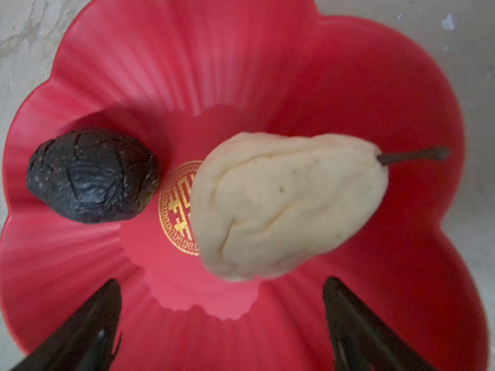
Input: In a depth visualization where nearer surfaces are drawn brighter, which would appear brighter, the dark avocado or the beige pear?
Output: the beige pear
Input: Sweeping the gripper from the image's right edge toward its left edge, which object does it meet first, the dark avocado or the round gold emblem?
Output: the round gold emblem
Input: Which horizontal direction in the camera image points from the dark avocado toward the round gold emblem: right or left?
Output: right
